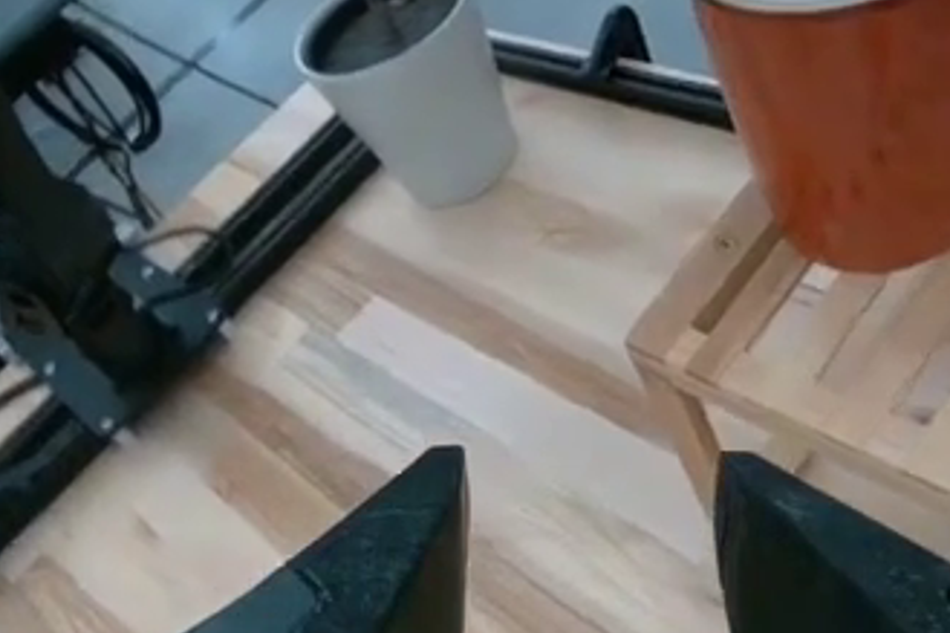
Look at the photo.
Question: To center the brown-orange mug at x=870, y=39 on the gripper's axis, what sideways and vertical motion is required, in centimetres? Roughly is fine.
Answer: Right: 9 cm / up: 4 cm

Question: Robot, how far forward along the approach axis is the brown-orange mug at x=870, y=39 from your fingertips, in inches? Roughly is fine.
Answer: 6 in

